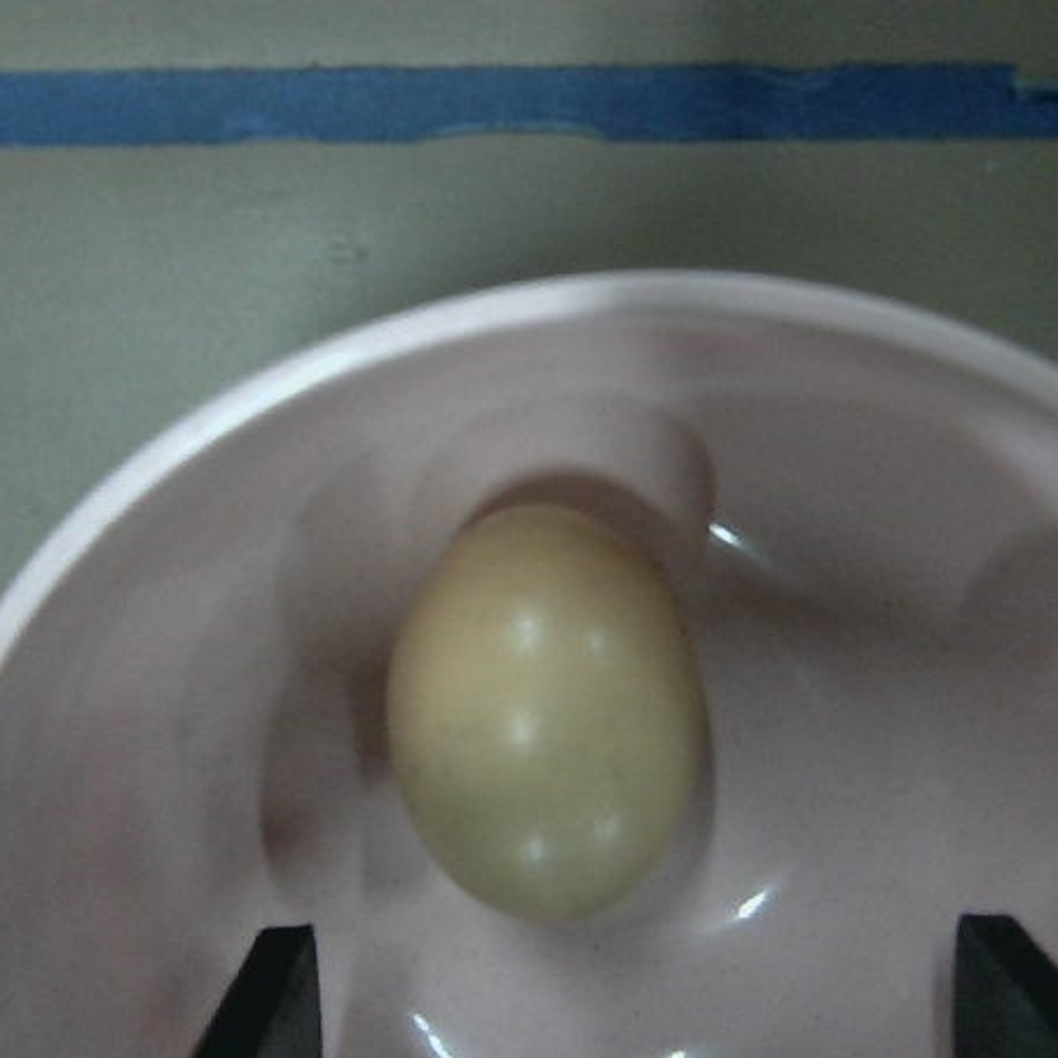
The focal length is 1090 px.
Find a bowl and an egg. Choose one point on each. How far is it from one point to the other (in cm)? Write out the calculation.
Bowl: at (988, 626), depth: about 14.0 cm
Egg: at (546, 696), depth: about 13.6 cm
Offset across the image: about 5.8 cm
Depth offset = 14.0 - 13.6 = 0.4 cm
Distance = sqrt(offset across the image^2 + depth offset^2) = sqrt(5.8^2 + 0.4^2) = 5.8 cm
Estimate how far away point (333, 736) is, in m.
0.165
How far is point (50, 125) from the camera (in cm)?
15.2
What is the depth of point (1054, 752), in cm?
13.9
